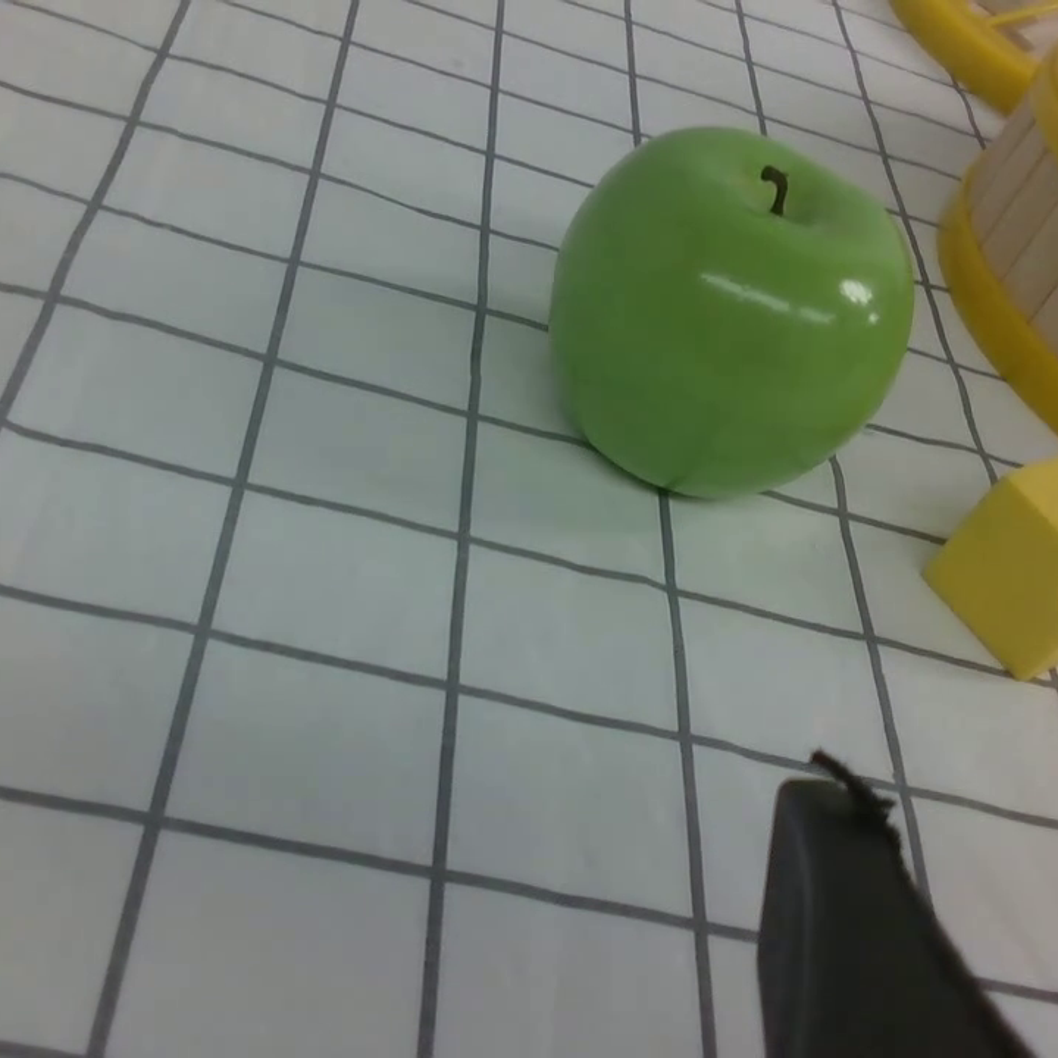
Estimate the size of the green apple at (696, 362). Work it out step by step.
Physical size ≈ 7.7 cm
Edges: (632, 472), (814, 163)
Apparent size = sqrt((814 - 632)^2 + (472 - 163)^2) = 359 px
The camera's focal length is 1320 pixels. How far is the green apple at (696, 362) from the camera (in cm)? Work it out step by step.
Depth = focal length * physical size / apparent size = 1320 * 7.7 / 359 = 28.3 cm
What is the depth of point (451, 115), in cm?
39.7
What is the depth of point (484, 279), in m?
0.345
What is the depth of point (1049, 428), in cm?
38.1
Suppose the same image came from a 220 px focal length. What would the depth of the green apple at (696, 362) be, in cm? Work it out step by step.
Depth = focal length * physical size / apparent size = 220 * 7.7 / 359 = 4.7 cm
